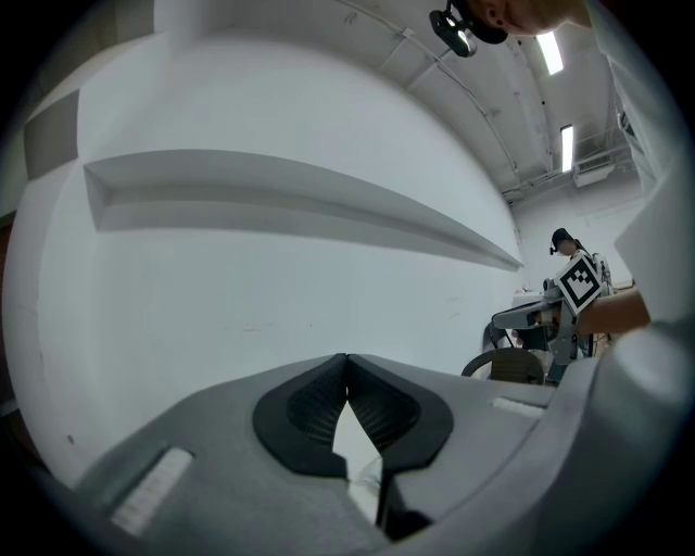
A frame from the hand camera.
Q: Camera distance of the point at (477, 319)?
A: 110.8 cm
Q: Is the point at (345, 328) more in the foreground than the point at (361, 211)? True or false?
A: True
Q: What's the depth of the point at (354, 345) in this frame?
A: 55.9 cm
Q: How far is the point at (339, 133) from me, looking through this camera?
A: 47.3 cm
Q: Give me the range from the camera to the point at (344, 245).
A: 60.1 cm
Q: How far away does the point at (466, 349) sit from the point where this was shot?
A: 97.0 cm
